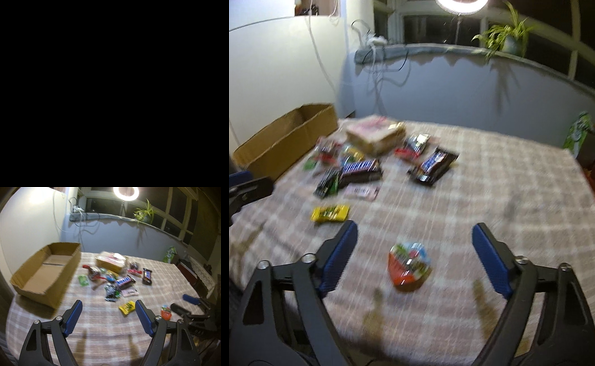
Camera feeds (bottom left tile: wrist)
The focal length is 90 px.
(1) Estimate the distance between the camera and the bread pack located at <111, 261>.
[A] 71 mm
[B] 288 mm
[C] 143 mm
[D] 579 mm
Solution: B
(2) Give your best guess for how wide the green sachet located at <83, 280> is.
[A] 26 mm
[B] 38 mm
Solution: A
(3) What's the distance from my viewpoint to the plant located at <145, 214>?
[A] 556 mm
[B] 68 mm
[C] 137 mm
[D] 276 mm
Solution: A
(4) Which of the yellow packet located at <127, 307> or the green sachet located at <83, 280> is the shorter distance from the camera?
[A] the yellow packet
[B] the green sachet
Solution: A
